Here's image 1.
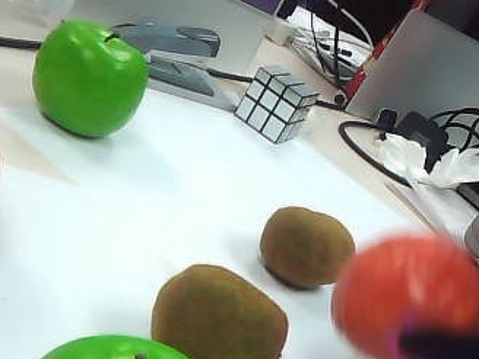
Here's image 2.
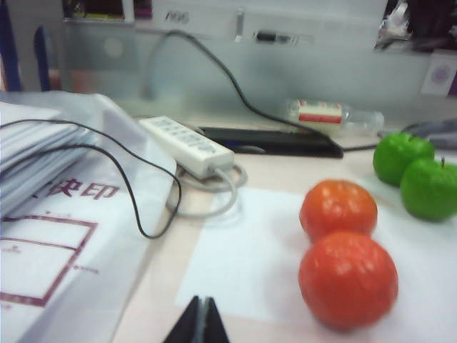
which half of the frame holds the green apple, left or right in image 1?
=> left
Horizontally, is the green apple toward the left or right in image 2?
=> right
